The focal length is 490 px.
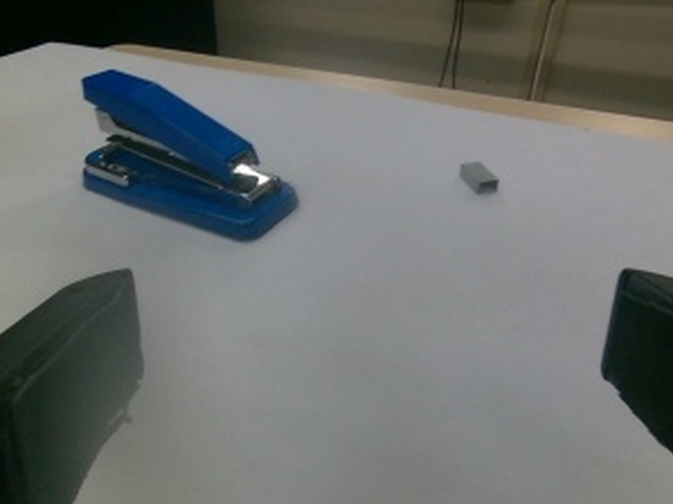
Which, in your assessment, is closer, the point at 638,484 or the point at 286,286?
the point at 638,484

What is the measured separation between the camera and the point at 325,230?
9.99 inches

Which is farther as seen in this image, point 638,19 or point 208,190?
point 638,19

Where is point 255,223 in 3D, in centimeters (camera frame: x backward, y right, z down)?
(-24.4, -4.1, -1.4)

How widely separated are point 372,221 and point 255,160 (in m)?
0.070

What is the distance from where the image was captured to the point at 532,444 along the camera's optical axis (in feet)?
0.512

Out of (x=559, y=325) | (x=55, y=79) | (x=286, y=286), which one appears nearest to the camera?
(x=559, y=325)

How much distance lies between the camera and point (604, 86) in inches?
51.94

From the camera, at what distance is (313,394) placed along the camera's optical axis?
0.172m

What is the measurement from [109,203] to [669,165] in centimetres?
33.8

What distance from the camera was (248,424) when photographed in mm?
163

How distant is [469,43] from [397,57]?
208 mm

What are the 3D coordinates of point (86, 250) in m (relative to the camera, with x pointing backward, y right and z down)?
(-0.241, -0.125, -0.001)

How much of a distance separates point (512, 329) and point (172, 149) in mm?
188

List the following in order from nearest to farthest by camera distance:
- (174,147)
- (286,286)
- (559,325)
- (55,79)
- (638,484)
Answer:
(638,484) < (559,325) < (286,286) < (174,147) < (55,79)

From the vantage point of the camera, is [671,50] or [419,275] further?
[671,50]

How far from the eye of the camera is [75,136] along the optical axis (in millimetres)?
354

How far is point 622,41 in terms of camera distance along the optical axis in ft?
4.101

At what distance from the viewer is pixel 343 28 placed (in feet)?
4.835

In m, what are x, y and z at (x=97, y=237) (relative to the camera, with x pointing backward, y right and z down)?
(-0.250, -0.124, -0.008)

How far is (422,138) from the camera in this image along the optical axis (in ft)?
1.128

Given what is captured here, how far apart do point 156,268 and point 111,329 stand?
0.157 metres

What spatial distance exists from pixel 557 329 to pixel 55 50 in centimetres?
59.9
